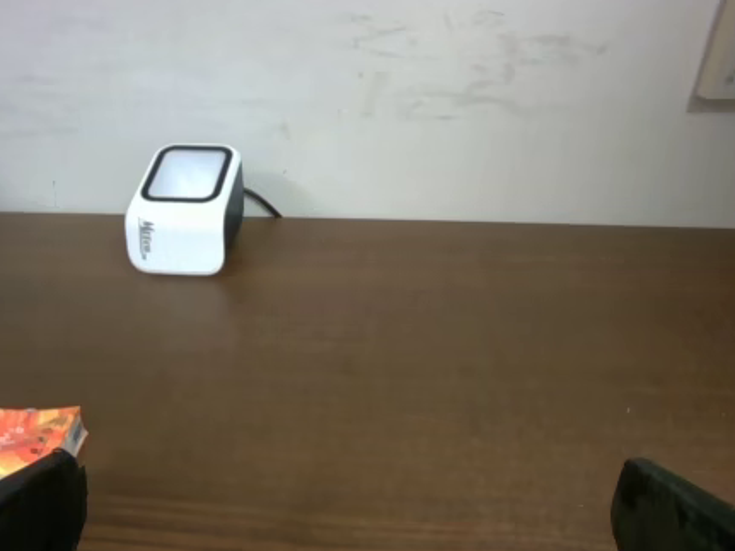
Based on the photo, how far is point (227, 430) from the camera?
333 millimetres

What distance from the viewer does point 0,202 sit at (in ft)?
2.057

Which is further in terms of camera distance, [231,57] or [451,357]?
[231,57]

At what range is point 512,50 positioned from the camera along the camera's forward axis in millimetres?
549

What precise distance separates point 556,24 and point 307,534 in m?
0.501

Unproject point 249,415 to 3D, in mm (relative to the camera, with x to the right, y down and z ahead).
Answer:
(-75, 88, 346)

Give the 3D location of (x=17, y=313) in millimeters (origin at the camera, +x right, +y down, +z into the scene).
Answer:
(-287, 31, 440)

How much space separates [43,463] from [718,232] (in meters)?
0.702

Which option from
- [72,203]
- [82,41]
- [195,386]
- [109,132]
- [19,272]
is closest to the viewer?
[195,386]

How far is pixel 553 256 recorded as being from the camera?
561 mm

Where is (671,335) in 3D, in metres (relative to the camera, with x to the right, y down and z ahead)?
(0.238, 0.047, 0.442)

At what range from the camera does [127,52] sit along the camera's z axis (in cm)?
54.8

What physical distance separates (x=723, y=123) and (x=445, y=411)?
46.2 centimetres

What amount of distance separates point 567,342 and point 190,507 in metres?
0.294

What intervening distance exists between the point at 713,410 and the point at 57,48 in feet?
2.139

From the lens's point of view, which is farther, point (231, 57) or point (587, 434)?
point (231, 57)

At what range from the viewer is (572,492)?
30.2 centimetres

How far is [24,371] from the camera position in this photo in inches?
14.81

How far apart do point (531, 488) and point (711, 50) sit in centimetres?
47.6

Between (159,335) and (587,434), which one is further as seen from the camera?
(159,335)

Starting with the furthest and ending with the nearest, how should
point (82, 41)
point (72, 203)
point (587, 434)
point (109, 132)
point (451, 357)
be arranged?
point (72, 203)
point (109, 132)
point (82, 41)
point (451, 357)
point (587, 434)

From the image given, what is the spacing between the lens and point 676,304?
486 millimetres

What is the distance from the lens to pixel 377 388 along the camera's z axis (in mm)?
374
